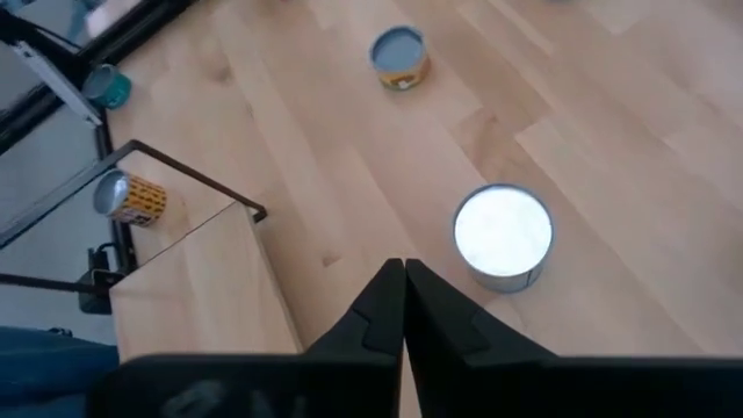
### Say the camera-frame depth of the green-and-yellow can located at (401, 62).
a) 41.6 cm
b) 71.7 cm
a

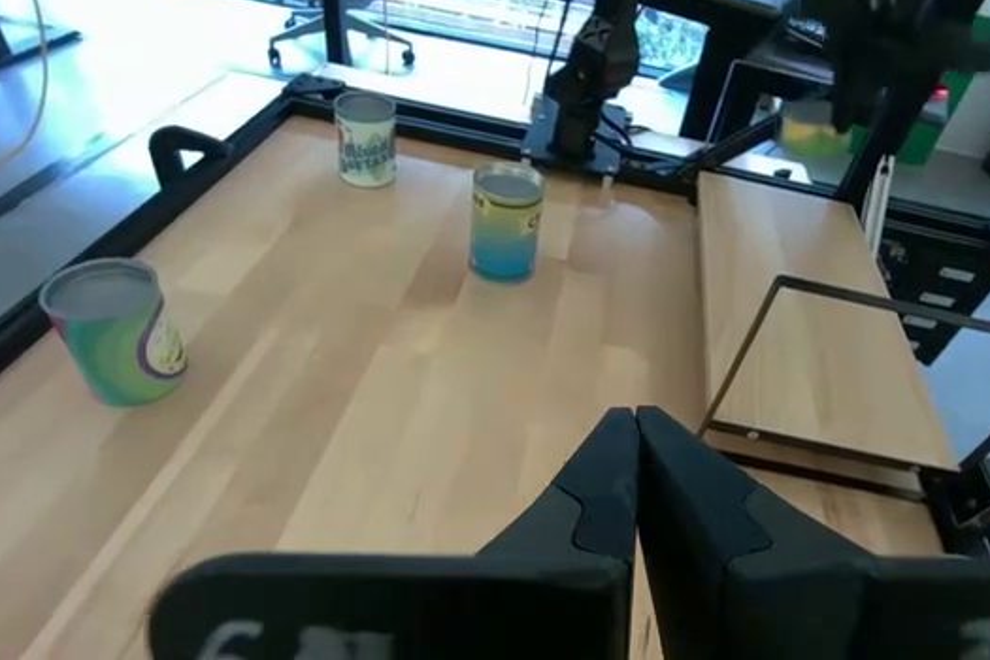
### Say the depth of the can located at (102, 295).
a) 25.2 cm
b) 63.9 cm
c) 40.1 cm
c

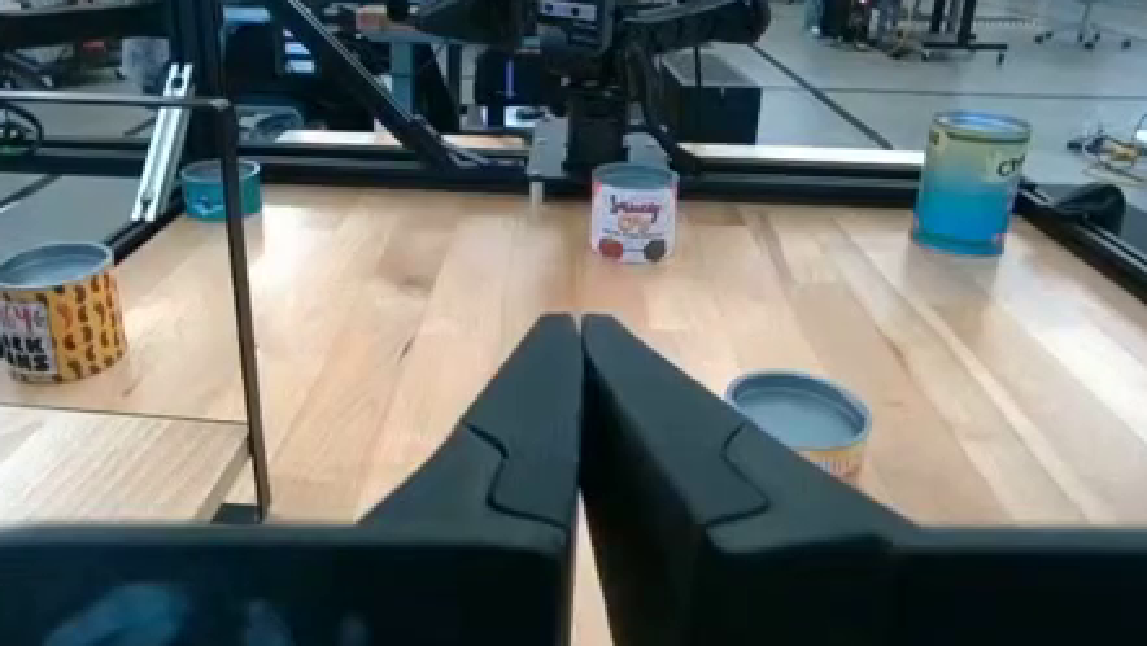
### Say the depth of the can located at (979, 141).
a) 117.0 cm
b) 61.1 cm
b

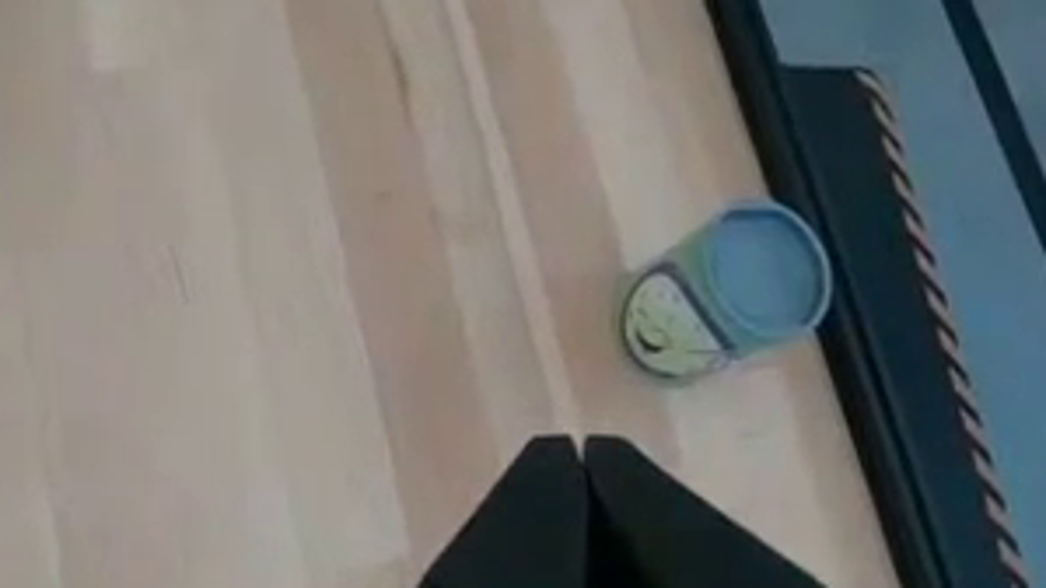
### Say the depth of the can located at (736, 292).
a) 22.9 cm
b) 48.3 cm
b

